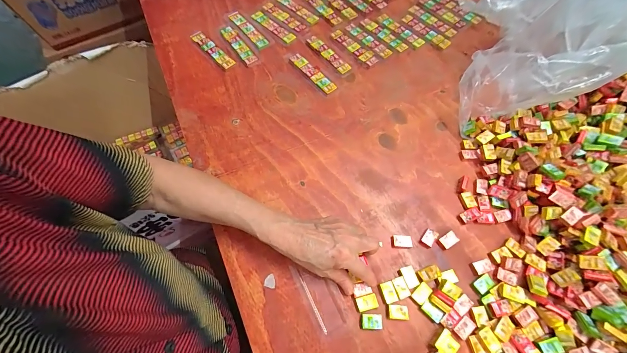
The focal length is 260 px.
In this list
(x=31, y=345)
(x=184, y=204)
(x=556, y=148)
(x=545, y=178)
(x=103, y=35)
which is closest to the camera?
(x=31, y=345)

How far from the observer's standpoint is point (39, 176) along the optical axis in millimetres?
203

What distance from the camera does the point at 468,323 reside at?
1.085 feet

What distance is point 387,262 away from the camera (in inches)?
14.59

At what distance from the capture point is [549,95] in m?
0.410

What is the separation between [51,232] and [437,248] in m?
0.422

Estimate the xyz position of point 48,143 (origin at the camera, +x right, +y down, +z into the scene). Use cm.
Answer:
(-21.8, -2.8, 21.7)

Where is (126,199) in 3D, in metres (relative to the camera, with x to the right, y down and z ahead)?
(-0.198, 0.025, 0.279)

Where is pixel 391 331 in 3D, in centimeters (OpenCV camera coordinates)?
(9.8, 19.6, 33.2)

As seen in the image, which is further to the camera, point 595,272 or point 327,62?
point 327,62

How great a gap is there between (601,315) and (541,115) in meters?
0.305

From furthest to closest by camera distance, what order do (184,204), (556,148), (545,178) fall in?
(556,148), (545,178), (184,204)

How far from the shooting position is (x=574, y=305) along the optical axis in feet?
1.091

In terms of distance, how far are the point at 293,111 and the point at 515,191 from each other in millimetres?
378

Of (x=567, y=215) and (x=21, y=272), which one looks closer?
(x=21, y=272)

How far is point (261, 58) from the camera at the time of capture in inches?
20.83

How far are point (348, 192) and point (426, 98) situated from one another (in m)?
0.245

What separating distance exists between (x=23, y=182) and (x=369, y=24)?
1.991 feet

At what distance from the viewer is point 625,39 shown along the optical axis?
0.374 meters

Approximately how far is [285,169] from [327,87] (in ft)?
0.609

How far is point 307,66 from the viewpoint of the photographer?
51.8 cm

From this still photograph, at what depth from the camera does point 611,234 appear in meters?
0.349

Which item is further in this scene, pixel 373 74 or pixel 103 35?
pixel 103 35
